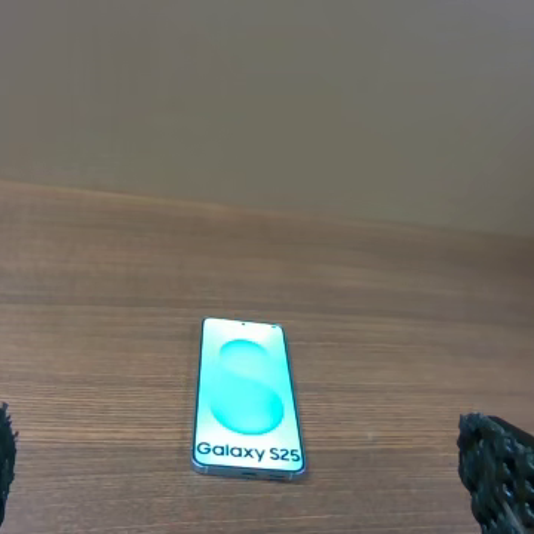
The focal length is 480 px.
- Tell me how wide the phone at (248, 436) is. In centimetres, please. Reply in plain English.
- The phone at (248, 436) is approximately 6.9 cm in width.
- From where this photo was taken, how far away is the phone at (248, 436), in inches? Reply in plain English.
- The distance between the lens and the phone at (248, 436) is 12.1 in.
